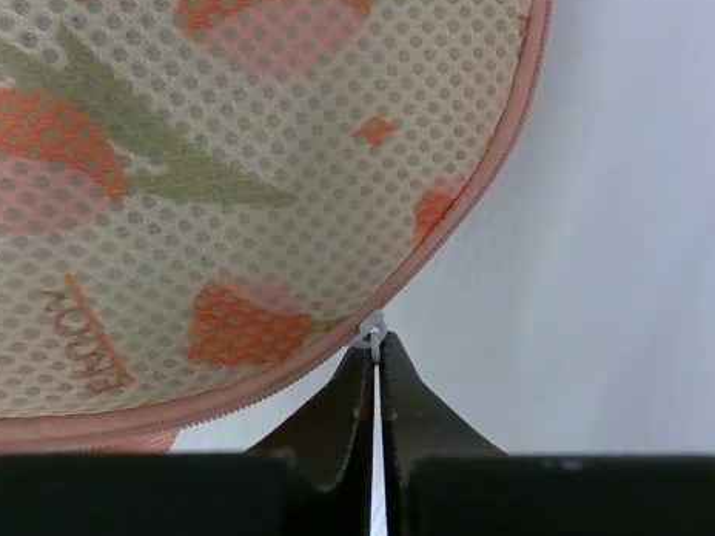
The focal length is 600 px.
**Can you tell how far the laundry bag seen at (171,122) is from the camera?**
~10.1 cm

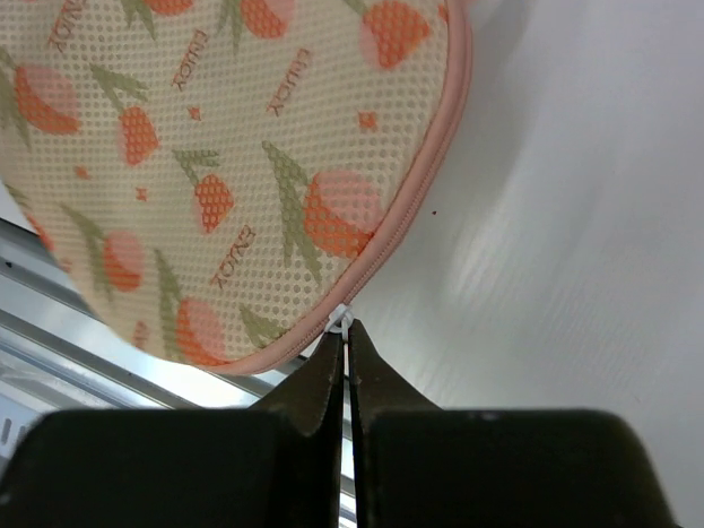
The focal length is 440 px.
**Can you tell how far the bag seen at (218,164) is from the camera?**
~15.6 cm

